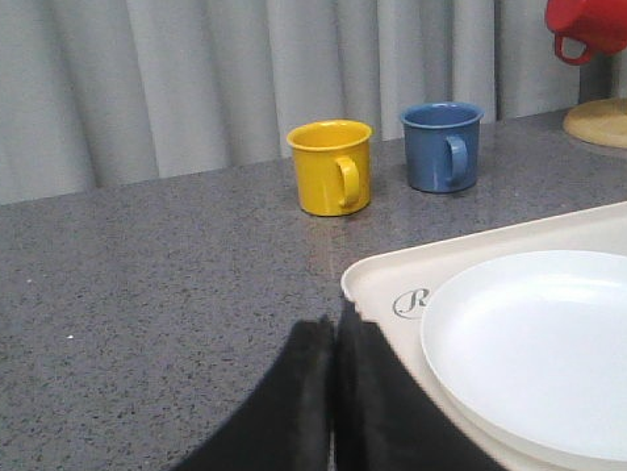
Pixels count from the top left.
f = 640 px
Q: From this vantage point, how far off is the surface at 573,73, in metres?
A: 0.788 metres
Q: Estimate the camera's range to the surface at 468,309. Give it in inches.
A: 16.4 inches
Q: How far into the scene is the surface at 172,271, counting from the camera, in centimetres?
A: 51.9 centimetres
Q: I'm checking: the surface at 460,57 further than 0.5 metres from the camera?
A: yes
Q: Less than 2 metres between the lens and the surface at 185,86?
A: yes
